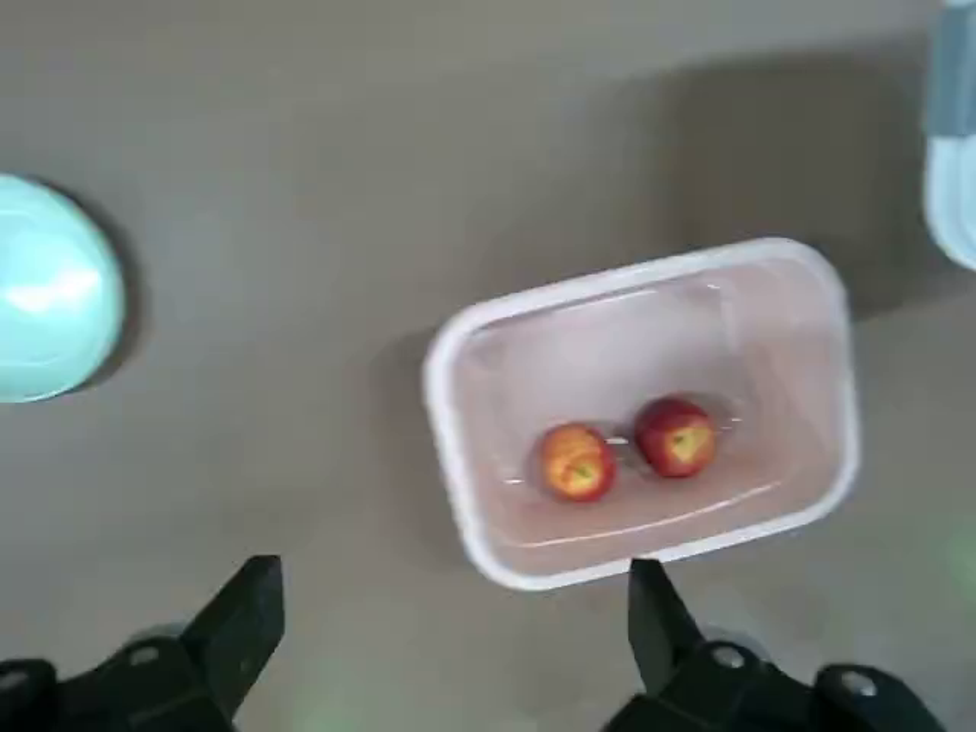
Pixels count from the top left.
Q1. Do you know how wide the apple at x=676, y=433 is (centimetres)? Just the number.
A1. 7.3

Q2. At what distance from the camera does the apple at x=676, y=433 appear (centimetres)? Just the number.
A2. 53.4

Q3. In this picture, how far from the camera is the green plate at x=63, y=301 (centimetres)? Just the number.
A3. 53.2

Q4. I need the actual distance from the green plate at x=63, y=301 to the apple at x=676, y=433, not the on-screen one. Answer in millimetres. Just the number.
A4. 569

